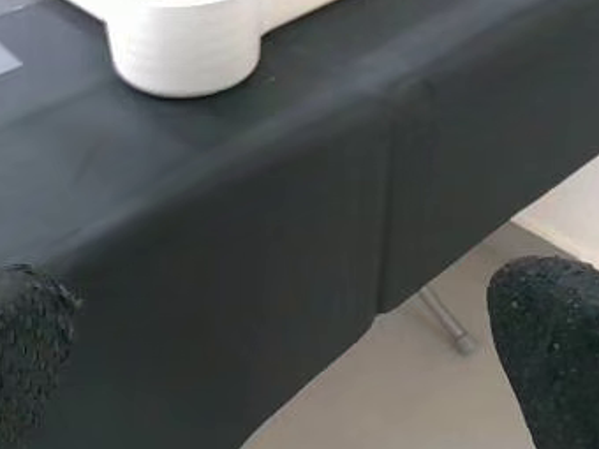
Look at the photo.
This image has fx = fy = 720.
Looking at this photo, what's the depth of point (488, 81)? Reply in plain English.
Answer: Somewhere near 29.5 cm.
Depth estimate for point (133, 263), please. Reply in plain English.
Answer: Its depth is about 20.3 cm.
How much distance separates the camera from point (23, 345)? Reply in plain English.
Answer: 8.3 cm, roughly.
For the log: distance between point (554, 111) and point (43, 266)? Reply in plain English.
Answer: ~24.5 cm
Is point (439, 9) less than 12 cm out from the lens? Yes or no?
Answer: No.
How far away from the viewer does point (43, 266) sit? Reply in plain English.
Answer: Roughly 19.2 cm.
How far does the camera sit from point (150, 117)? Reply in plain English.
Answer: About 24.2 cm from the camera.
